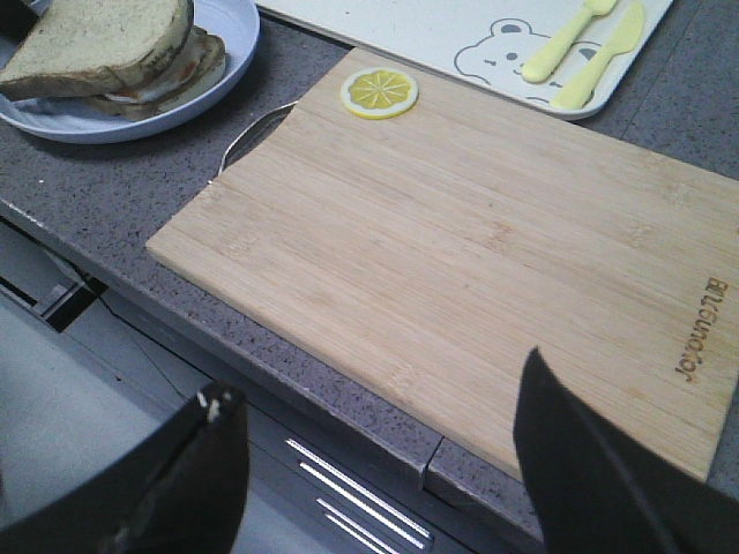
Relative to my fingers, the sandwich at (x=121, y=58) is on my left.
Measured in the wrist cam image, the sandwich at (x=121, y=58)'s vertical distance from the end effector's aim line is 6.5 centimeters up.
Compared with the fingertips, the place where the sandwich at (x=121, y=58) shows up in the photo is higher.
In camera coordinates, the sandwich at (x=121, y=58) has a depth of 40.0 centimeters.
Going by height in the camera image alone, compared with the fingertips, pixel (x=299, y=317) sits higher.
